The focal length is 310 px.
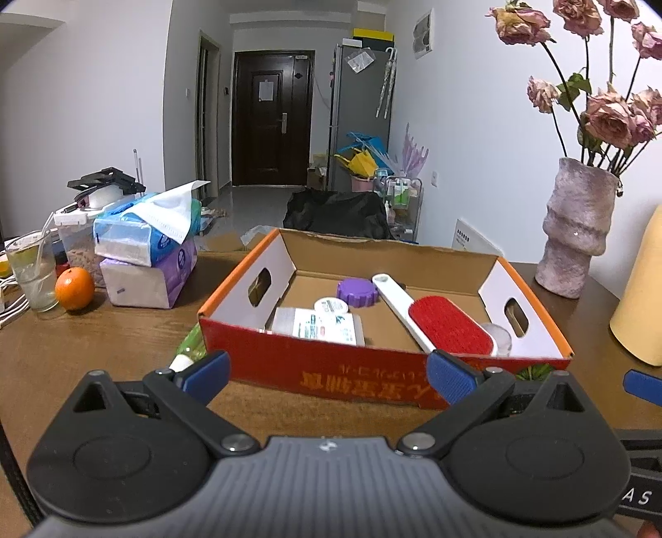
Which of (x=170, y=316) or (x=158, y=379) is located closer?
(x=158, y=379)

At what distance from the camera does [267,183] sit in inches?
176.13

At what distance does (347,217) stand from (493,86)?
3.065ft

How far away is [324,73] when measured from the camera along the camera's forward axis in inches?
148.30

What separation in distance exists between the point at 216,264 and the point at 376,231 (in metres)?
1.077

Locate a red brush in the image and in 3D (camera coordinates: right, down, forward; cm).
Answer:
(449, 327), at (11.2, 4.8, 27.3)

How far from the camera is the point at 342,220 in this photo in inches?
57.93

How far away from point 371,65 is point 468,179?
72.52 inches

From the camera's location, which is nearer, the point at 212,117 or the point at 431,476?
the point at 431,476

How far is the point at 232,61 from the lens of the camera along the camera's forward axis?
3.565m

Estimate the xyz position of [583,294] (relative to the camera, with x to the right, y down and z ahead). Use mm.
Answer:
(500, 37, 460)

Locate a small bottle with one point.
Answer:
[186, 356]

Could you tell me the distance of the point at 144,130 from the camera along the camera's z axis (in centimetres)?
204.5

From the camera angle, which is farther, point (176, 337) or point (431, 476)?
point (176, 337)

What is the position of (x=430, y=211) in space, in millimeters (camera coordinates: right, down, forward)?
(610, -395, 1784)

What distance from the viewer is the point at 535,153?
2.698ft

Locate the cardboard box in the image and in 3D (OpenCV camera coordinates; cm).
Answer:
(372, 373), at (3.3, 7.5, 23.1)

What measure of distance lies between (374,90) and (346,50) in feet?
1.559

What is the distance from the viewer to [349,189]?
2.821 metres

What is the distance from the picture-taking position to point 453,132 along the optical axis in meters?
1.439
